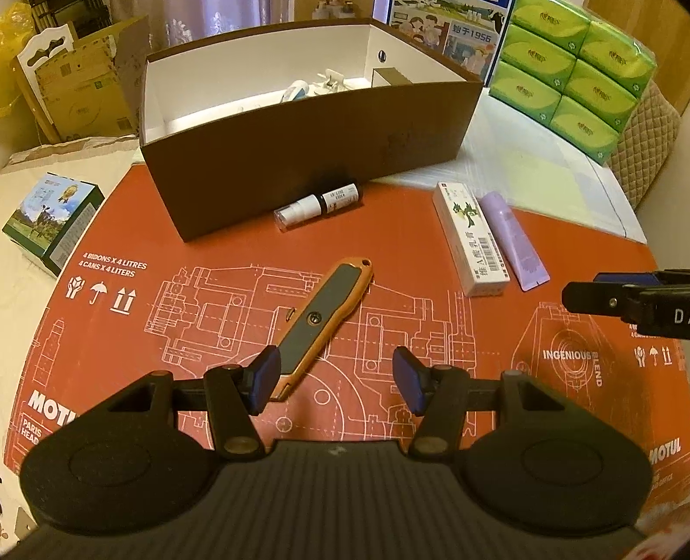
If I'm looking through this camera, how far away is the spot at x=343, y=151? The depth is 28.5 cm.
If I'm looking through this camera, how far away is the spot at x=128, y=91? The depth is 76.4 cm.
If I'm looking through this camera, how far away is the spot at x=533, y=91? The depth is 44.0 cm.
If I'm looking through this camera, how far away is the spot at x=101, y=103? The depth is 74.1 cm.
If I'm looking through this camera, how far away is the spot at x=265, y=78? The depth is 40.4 cm.
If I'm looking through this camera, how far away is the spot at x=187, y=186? The depth is 23.3 cm.
